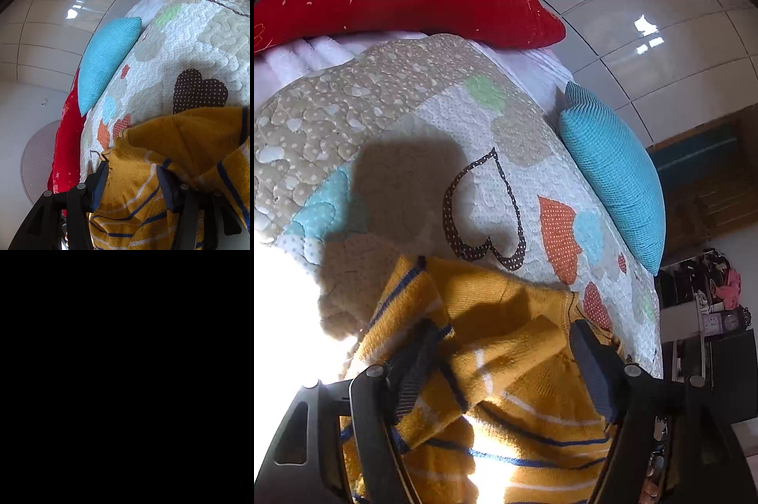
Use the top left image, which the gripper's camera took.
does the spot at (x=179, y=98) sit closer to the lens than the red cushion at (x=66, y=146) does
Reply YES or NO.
YES
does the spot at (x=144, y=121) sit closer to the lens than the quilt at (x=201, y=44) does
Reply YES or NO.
NO
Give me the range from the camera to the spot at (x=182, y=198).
5.9 cm.
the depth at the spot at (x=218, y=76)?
About 8.7 cm from the camera.
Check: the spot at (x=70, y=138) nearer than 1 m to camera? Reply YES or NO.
YES
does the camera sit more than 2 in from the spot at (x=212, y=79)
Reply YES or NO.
YES
